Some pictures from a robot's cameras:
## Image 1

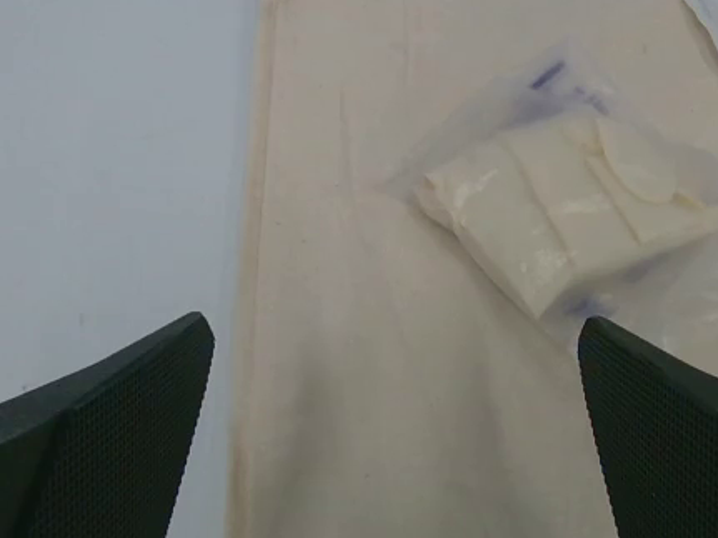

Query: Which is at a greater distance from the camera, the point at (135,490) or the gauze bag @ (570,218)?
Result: Between the point at (135,490) and the gauze bag @ (570,218), the object deeper in the scene is the gauze bag @ (570,218).
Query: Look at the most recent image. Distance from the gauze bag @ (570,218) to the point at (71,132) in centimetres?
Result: Taking depth into account, the point at (71,132) and the gauze bag @ (570,218) are 21.9 centimeters apart.
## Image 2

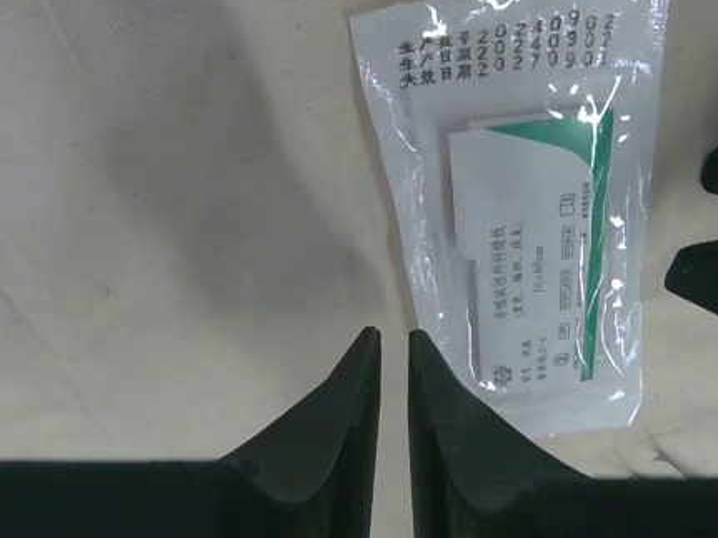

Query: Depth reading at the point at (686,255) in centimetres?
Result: The camera is separated from the point at (686,255) by 13.2 centimeters.
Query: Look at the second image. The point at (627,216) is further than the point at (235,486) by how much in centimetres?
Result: How much farther the point at (627,216) is than the point at (235,486) from the camera: 11.7 centimeters.
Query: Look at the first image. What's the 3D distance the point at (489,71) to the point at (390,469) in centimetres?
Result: Measured point to point, the point at (489,71) and the point at (390,469) are 16.0 centimeters apart.
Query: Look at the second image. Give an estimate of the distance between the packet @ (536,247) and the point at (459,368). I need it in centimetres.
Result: The distance from the packet @ (536,247) to the point at (459,368) is 4.1 centimeters.
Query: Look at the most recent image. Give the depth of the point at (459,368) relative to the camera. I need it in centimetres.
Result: The point at (459,368) appears at a camera distance of 17.3 centimeters.
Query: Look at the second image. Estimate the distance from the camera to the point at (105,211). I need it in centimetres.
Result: The distance from the camera to the point at (105,211) is 13.7 centimeters.
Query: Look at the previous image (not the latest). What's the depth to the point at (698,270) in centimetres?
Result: Judging by eye, the point at (698,270) is 20.7 centimeters from the camera.
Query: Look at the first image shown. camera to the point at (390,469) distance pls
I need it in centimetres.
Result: The distance from the camera to the point at (390,469) comes out to 19.9 centimeters.
